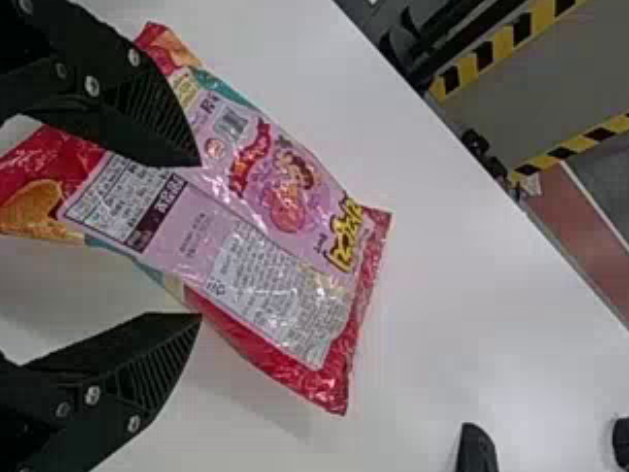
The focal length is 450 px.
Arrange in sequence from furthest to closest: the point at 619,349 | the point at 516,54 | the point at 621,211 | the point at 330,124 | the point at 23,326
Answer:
the point at 621,211
the point at 516,54
the point at 619,349
the point at 330,124
the point at 23,326

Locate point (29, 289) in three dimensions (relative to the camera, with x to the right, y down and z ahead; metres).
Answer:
(-0.142, 0.027, 0.233)

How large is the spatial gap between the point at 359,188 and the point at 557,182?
2.781 metres

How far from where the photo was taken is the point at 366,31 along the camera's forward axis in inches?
80.38

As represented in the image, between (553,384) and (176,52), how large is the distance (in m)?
0.533

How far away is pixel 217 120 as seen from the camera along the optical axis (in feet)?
0.951

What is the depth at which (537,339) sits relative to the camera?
53.3 centimetres

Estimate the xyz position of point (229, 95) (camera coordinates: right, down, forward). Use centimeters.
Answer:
(-5.7, -9.5, 30.7)

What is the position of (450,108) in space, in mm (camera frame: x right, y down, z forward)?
(692, -649, 2227)

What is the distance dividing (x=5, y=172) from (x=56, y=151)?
24 mm

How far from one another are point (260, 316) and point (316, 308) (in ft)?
0.142

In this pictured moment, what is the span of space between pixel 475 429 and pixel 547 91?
6.644 ft

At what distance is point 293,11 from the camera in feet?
1.519

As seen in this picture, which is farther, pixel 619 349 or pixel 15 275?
pixel 619 349

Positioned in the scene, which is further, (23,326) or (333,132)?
(333,132)

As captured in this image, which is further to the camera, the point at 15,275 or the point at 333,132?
the point at 333,132

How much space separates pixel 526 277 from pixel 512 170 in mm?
1945

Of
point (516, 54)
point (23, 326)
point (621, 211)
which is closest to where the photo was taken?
point (23, 326)

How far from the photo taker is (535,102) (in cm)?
204.0

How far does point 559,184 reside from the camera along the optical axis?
2.770 metres

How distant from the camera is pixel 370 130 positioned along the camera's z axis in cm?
47.1

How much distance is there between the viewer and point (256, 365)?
0.275 meters

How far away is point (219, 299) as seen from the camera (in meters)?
0.253
